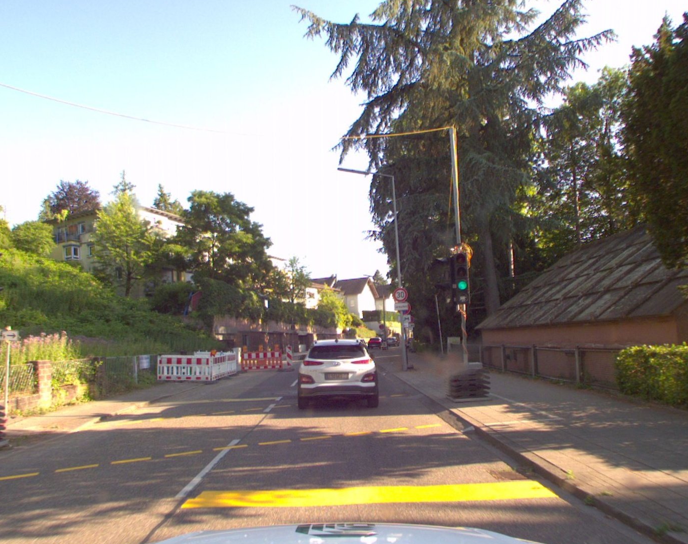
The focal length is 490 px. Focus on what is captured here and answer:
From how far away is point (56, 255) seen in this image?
49.8 metres

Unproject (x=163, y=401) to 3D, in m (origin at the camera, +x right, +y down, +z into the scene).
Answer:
(-5.26, 3.69, 13.54)

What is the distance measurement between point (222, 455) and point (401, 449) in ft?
8.18

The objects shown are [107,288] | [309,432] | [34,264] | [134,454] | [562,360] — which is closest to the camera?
[134,454]

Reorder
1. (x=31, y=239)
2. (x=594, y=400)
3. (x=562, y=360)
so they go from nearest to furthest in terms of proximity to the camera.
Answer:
(x=594, y=400) → (x=562, y=360) → (x=31, y=239)

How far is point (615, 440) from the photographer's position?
20.4 feet

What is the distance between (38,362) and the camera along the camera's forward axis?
487 inches

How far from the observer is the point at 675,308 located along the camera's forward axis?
10.1 m

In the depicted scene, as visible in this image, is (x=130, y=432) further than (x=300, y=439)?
Yes

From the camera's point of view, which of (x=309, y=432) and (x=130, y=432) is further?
(x=130, y=432)

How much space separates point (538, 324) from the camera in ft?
53.0

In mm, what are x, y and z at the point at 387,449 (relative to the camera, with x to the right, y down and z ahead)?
(591, 2455, 6600)

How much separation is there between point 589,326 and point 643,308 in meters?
2.46

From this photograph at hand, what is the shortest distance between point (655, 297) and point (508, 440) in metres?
7.05

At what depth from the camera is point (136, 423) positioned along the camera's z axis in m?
9.68

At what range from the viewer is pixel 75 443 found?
790 centimetres

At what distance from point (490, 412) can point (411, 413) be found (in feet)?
5.46

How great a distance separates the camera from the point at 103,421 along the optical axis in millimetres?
10321

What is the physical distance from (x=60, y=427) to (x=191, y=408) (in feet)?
10.1

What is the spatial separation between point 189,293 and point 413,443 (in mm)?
33880

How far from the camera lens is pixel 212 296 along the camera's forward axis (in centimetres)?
3658

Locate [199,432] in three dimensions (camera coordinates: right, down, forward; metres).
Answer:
(-2.62, 2.83, 8.33)
